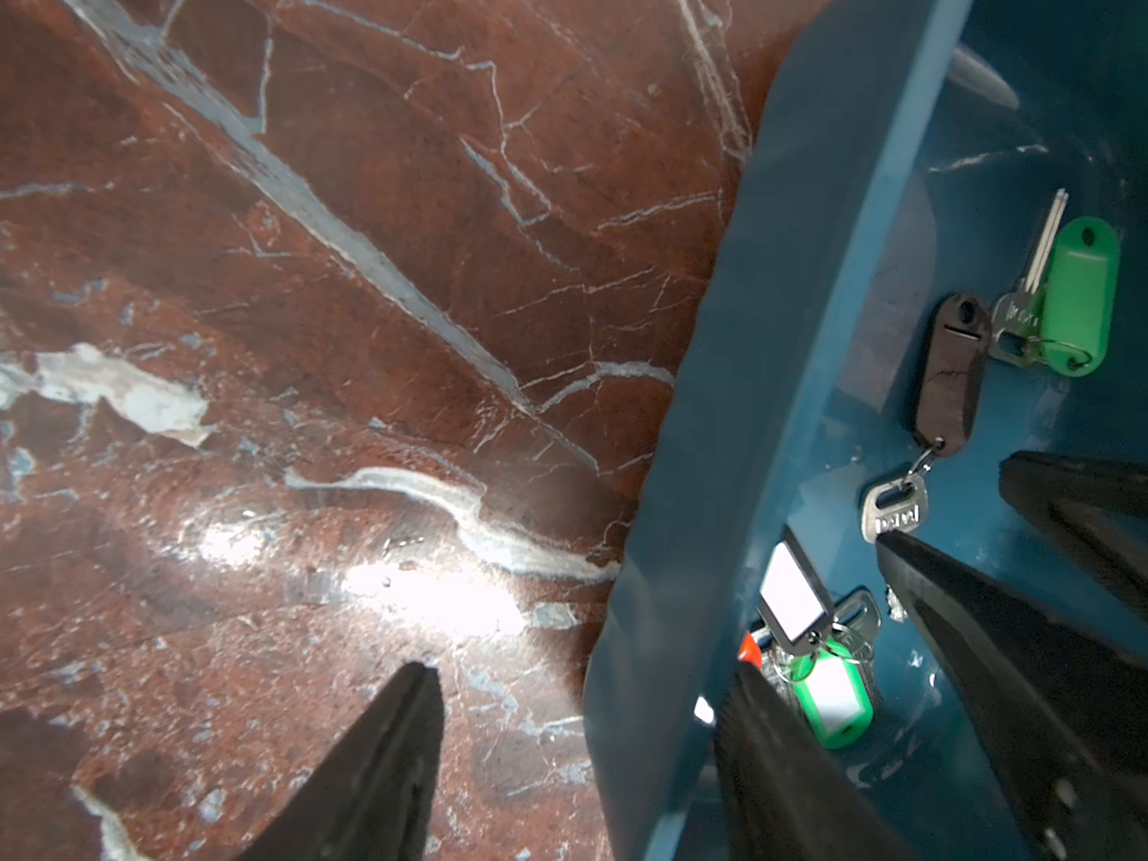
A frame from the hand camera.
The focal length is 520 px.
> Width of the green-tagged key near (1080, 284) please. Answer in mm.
22 mm
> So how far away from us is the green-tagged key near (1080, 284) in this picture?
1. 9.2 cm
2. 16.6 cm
2
